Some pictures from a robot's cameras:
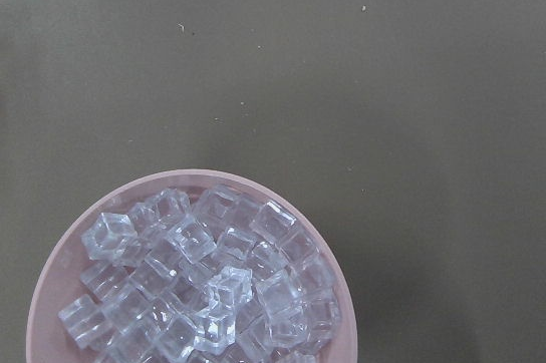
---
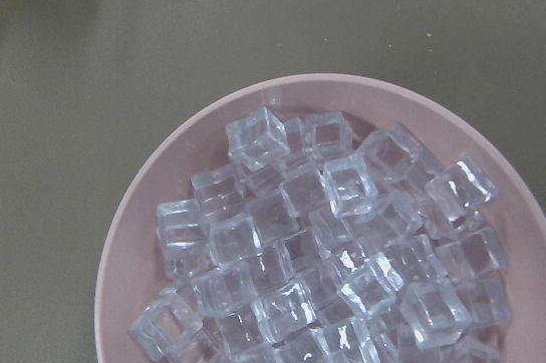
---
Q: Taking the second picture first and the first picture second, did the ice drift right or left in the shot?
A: left
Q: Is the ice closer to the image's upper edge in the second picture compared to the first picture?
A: no
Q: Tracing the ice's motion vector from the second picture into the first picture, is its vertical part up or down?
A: up
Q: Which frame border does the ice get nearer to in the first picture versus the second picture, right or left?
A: left
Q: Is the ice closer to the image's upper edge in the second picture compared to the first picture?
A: no
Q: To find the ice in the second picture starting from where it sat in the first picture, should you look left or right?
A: right
